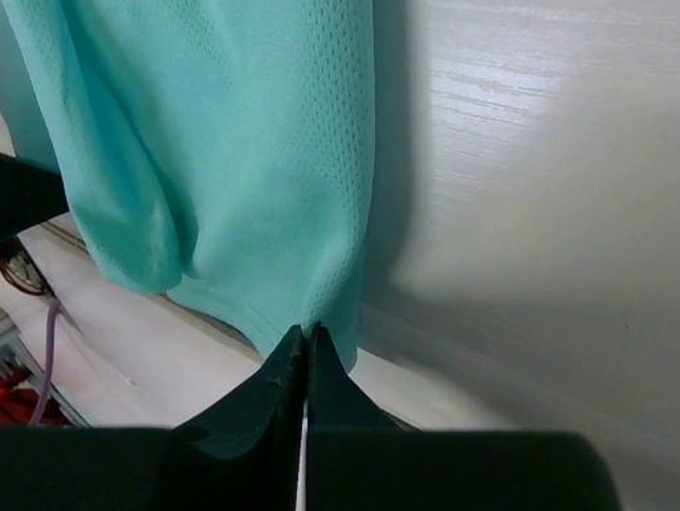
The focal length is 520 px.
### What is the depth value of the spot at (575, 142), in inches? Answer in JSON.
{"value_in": 3.5}

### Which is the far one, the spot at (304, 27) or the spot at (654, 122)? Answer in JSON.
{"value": "spot at (304, 27)"}

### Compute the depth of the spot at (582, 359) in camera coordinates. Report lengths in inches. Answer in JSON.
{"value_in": 4.4}

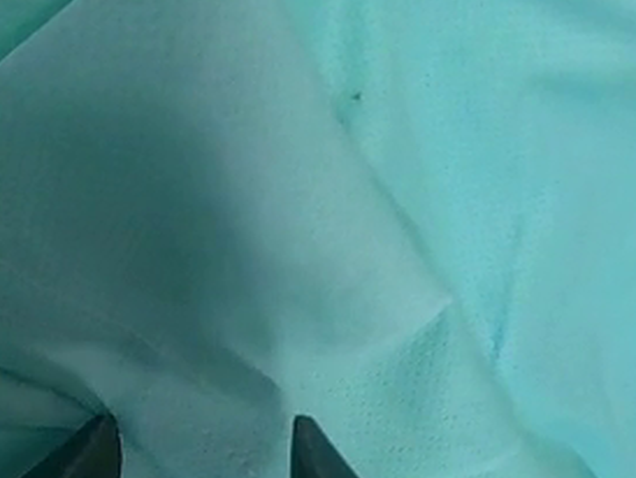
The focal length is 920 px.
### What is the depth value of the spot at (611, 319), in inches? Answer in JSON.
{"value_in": 8.4}

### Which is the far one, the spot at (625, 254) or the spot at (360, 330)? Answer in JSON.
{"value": "spot at (625, 254)"}

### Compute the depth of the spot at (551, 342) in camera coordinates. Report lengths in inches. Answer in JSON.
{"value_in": 7.7}

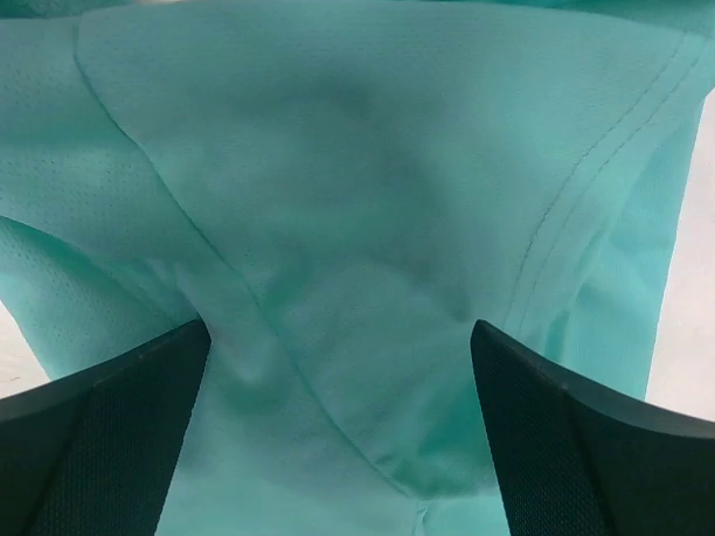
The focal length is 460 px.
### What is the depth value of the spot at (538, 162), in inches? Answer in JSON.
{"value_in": 5.9}

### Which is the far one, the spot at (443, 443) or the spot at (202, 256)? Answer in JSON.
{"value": "spot at (443, 443)"}

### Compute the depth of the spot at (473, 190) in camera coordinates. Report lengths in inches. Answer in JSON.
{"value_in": 5.8}

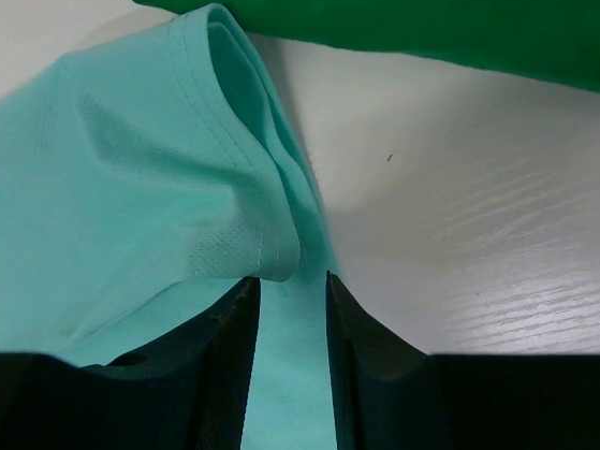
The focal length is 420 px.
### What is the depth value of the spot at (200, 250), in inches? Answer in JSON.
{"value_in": 5.9}

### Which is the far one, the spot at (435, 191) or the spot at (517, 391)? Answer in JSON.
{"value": "spot at (435, 191)"}

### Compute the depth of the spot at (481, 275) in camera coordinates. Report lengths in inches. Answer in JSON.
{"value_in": 6.2}

